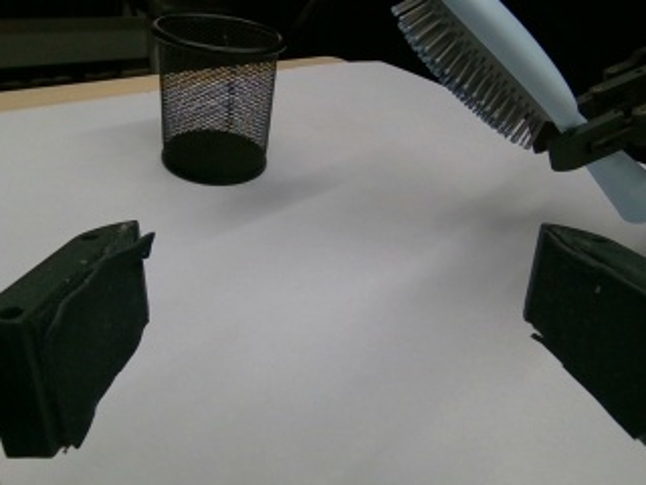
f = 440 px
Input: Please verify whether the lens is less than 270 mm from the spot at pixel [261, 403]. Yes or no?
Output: yes
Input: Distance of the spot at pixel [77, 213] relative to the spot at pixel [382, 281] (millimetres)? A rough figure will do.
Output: 196 mm
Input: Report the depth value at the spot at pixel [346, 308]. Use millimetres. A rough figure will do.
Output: 247 mm
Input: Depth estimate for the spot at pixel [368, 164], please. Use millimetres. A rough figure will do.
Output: 396 mm
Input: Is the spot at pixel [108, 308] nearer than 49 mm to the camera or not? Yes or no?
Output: no
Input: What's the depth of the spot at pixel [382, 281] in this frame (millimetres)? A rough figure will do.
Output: 271 mm
